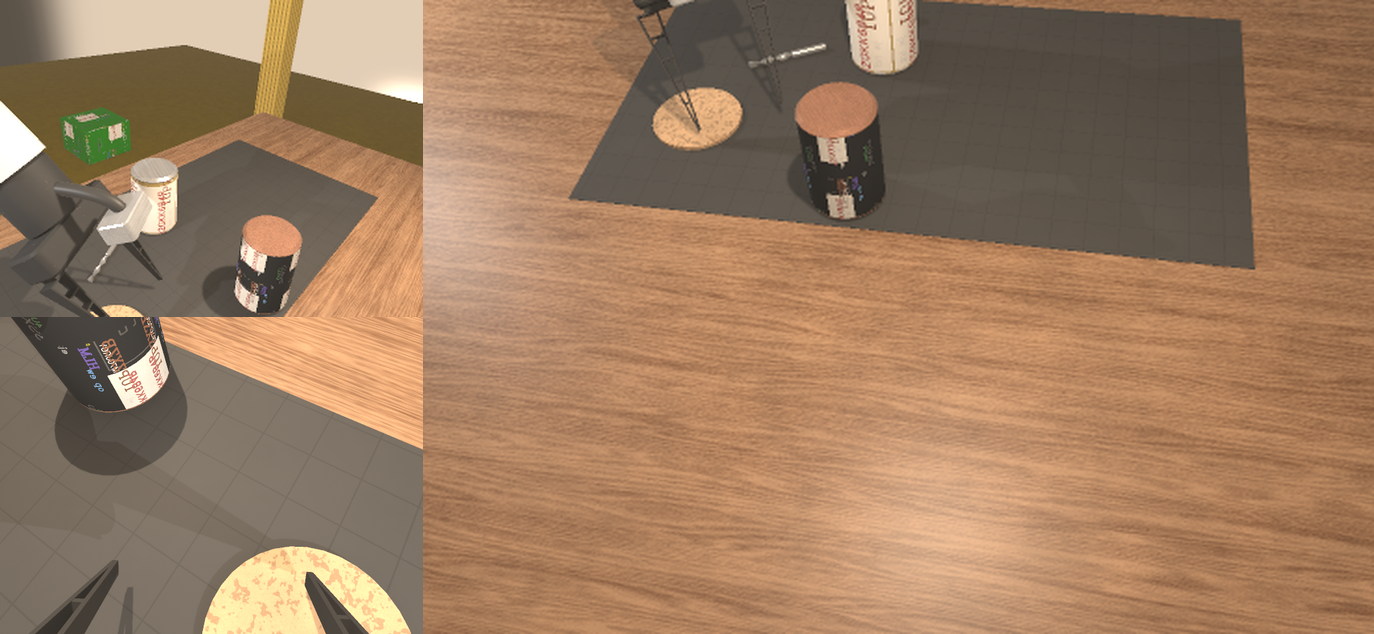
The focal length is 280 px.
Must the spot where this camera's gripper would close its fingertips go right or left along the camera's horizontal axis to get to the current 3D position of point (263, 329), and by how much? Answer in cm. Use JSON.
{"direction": "right", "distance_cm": 4.0}

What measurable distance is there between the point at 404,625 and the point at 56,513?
0.188 meters

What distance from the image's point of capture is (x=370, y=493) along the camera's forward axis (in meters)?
0.154

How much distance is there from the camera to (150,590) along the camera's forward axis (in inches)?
5.58

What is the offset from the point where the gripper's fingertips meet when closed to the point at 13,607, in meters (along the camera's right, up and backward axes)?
(-0.103, -0.023, -0.014)

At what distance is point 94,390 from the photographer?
16.6 centimetres

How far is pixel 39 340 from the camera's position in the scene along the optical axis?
5.39 inches

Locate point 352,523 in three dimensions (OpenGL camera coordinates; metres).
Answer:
(0.075, -0.026, -0.148)

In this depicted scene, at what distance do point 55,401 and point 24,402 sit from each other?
2.3cm

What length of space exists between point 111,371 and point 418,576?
7.54 inches

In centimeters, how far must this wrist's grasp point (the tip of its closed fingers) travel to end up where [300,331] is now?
18.8

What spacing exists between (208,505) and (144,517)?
3.7 cm

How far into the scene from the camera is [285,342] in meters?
0.206

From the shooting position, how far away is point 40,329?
0.129 metres

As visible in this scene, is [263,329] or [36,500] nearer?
[36,500]

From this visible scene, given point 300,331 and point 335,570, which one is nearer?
point 335,570

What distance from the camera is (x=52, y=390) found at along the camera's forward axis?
20.2 centimetres

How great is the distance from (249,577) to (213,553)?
0.022m

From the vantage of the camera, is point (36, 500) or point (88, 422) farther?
point (88, 422)

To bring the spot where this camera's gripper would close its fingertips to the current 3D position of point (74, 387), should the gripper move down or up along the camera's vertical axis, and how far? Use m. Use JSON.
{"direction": "up", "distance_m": 0.099}

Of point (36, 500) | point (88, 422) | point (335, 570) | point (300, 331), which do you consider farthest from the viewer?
point (300, 331)

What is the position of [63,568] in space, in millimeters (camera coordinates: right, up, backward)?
(-80, -51, -149)

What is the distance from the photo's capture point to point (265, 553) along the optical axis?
141mm

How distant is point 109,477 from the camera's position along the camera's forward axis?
17.0 cm

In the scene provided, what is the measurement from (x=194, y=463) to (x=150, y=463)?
2.7 cm

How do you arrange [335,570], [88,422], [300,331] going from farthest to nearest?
1. [300,331]
2. [88,422]
3. [335,570]

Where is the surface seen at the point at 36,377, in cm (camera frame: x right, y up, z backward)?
(-13.2, 7.4, -20.8)
